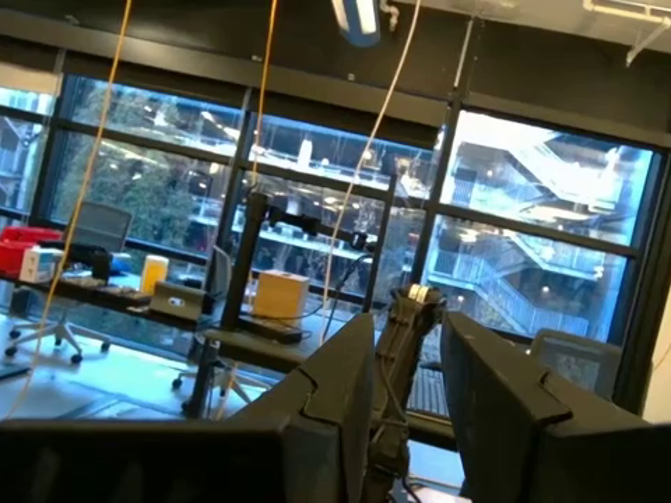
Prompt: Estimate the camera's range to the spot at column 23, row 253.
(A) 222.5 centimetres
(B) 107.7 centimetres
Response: (A) 222.5 centimetres

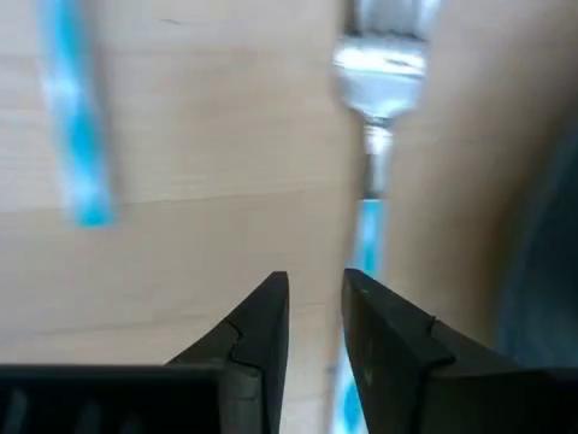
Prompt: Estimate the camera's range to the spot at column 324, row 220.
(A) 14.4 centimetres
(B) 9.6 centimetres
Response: (A) 14.4 centimetres

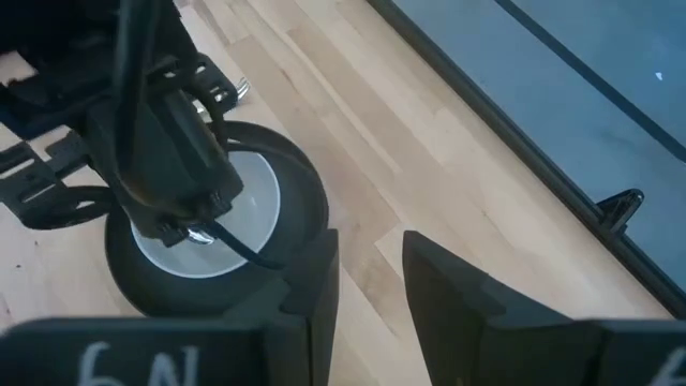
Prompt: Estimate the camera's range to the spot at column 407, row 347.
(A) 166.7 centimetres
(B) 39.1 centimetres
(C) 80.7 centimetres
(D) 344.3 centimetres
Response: (B) 39.1 centimetres

